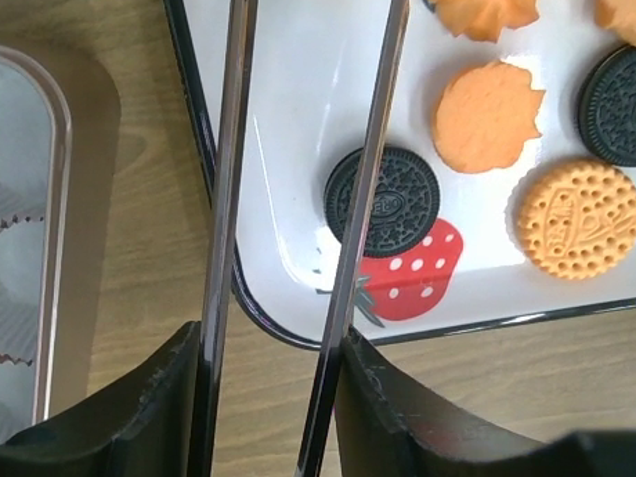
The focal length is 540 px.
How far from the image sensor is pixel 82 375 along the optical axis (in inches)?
9.58

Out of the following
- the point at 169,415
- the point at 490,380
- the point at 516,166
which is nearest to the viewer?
the point at 169,415

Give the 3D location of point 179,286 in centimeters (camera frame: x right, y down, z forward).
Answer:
(-6.4, 2.2, 24.4)

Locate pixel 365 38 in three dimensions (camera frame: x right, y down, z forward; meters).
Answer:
(0.018, -0.076, 0.211)

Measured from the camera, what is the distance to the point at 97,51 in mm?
210

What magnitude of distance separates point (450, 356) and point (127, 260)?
0.519 feet

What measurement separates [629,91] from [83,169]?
20.1 cm

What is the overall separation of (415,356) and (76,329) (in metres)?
0.15

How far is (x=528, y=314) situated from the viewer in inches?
9.29

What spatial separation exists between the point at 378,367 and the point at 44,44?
0.17 metres

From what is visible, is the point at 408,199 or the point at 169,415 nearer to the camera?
the point at 169,415

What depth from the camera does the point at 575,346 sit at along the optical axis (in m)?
0.26

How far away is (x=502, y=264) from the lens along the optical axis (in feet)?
0.80

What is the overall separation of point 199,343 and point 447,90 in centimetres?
13.3

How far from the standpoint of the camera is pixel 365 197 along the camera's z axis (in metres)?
0.13

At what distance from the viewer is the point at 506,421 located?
27.5 centimetres

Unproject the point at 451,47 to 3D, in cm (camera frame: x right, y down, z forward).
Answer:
(5.0, -7.2, 21.4)

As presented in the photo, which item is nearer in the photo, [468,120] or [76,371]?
[468,120]

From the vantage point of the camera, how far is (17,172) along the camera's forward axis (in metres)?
0.22

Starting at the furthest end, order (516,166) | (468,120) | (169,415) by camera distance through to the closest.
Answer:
(516,166) > (468,120) > (169,415)

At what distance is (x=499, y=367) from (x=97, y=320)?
0.640 feet

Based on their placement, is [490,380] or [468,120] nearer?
[468,120]

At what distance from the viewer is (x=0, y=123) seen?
21.2 centimetres
